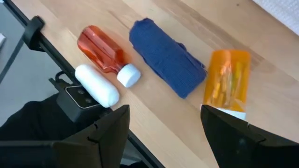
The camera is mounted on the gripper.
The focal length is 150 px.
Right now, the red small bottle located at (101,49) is 16.0 centimeters from the gripper tips.
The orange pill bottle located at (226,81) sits 16.5 centimeters from the camera.
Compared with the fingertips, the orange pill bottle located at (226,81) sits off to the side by 7.2 centimeters right.
